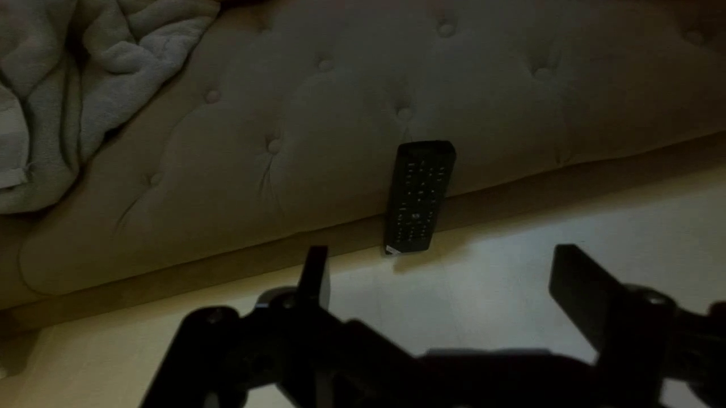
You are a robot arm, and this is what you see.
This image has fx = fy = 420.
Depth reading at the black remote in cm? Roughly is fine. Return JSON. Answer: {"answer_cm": 42}
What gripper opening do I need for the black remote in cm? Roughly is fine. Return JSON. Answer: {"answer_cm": 6}
